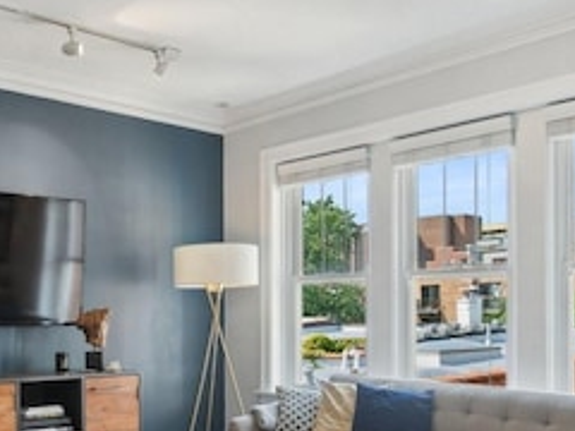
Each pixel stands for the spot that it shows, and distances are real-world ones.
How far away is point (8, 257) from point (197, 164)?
191 centimetres

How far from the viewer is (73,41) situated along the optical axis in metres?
3.74

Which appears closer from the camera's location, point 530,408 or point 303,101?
point 530,408

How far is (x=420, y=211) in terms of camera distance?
16.0ft

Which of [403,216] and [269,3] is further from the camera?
[403,216]

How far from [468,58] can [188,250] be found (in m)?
1.97

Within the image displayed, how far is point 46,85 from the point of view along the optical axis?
182 inches

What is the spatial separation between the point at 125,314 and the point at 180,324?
517mm

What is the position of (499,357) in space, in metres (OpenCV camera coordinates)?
(1.18, 0.84, 4.47)

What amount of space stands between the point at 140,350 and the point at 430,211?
212 centimetres

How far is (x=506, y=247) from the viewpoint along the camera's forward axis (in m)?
4.46

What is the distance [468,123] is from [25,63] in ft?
8.65

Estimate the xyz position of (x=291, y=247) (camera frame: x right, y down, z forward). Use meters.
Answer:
(0.00, 0.25, 5.53)

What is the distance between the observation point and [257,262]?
5146 mm

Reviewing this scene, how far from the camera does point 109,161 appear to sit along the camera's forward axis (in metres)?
4.99

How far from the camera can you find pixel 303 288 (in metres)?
5.44

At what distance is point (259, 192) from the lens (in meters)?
5.54

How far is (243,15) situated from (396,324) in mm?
2108

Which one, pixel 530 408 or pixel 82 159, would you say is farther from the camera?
pixel 82 159

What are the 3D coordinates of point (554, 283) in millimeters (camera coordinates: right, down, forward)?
(1377, 389, 4254)

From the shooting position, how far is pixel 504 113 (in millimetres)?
4460
